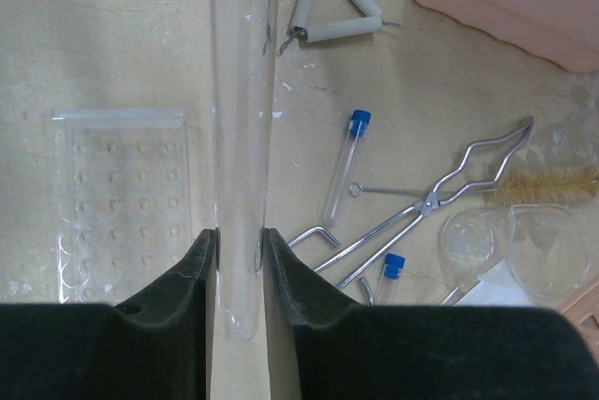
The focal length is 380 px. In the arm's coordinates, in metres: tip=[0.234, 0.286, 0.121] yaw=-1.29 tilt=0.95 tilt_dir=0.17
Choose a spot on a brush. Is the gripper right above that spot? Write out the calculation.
Brush: at (575, 183)
Going straight down, the gripper lands at: (215, 226)
Error right in the image: about 0.294 m
Error up in the image: about 0.033 m
Image right, in the arm's axes = (cos(yaw), sin(yaw)) = (cos(-1.29), sin(-1.29)) = (0.277, -0.961)
Image up, in the arm's axes = (-sin(yaw), cos(yaw)) = (0.961, 0.277)
Move = error right * image right + error up * image up = 0.294 * (0.277, -0.961) + 0.033 * (0.961, 0.277) = (0.113, -0.273) m
Target = tip + move = (0.234, 0.286) + (0.113, -0.273) = (0.347, 0.013) m
Distance to move = sqrt(0.113^2 + (-0.273)^2) = 0.295 m
Lined up (within 0.02 m)? 0.295 >= 0.02, so no
